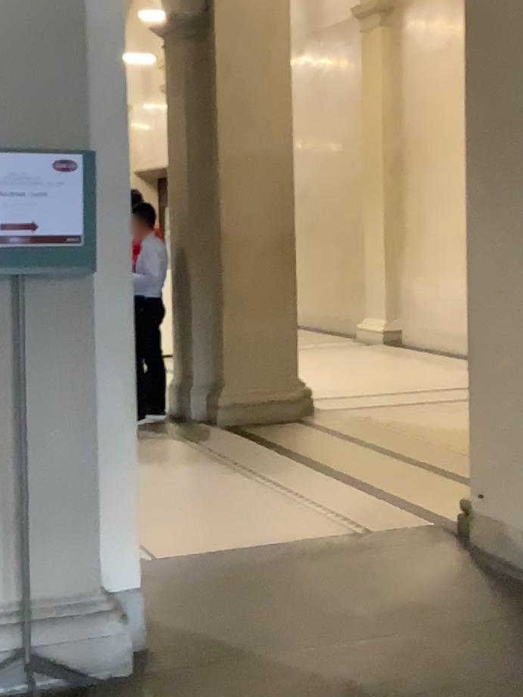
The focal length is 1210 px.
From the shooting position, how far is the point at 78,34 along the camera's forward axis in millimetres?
4100

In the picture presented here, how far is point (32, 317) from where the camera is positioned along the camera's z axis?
410cm

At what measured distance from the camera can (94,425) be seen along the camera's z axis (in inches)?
169

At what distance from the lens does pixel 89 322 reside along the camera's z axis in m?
4.19

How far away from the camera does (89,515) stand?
4294 millimetres

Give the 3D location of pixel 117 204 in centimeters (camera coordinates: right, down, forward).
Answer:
(-51, -51, 422)

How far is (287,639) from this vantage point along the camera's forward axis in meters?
4.48

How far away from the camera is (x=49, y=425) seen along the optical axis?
4.18 meters

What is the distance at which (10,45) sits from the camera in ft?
13.1

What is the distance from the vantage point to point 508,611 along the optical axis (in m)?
4.75
